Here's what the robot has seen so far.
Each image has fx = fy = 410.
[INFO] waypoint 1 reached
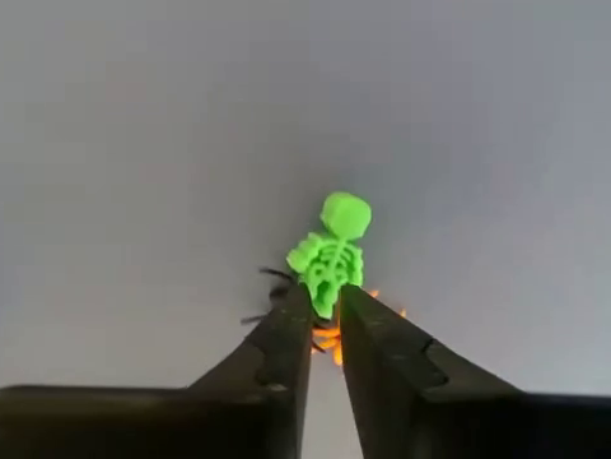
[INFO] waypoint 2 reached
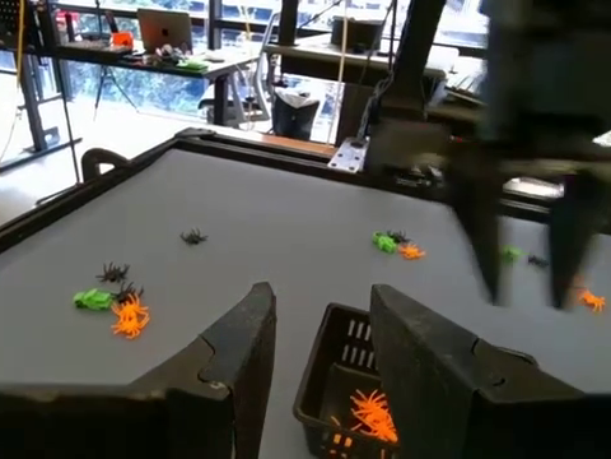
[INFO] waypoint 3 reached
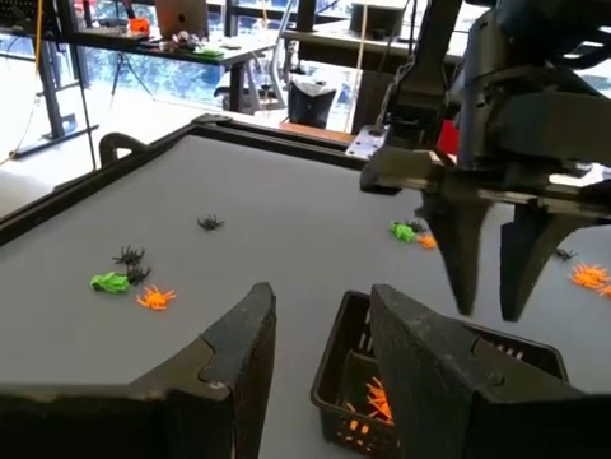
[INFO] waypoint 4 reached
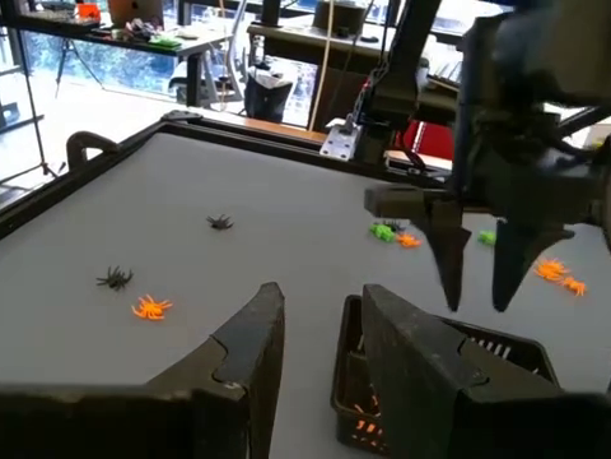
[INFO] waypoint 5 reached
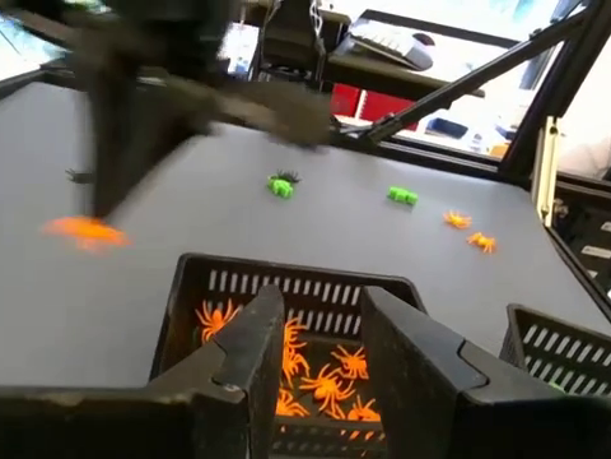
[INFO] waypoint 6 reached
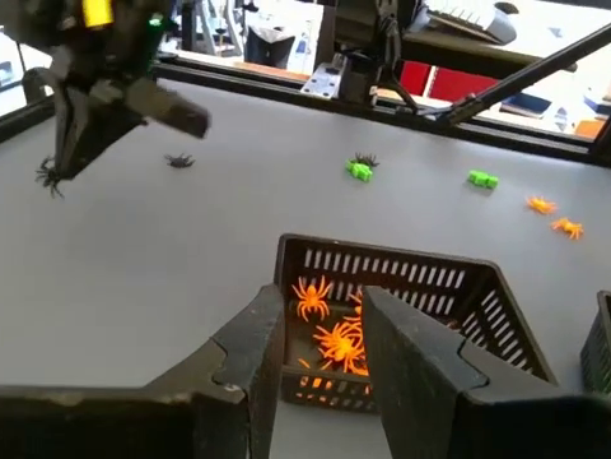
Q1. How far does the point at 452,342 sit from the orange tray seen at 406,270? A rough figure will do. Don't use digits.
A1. two hundred thirty-three millimetres

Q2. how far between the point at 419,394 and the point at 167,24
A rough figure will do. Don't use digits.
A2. two hundred ninety-five millimetres

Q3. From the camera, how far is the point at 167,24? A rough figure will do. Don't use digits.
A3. two hundred eighty-one millimetres

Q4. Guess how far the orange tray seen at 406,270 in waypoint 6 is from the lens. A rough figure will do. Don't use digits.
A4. three hundred one millimetres

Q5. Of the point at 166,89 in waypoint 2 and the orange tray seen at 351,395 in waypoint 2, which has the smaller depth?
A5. the orange tray seen at 351,395 in waypoint 2

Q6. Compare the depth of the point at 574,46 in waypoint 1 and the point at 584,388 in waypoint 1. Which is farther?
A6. the point at 584,388 in waypoint 1

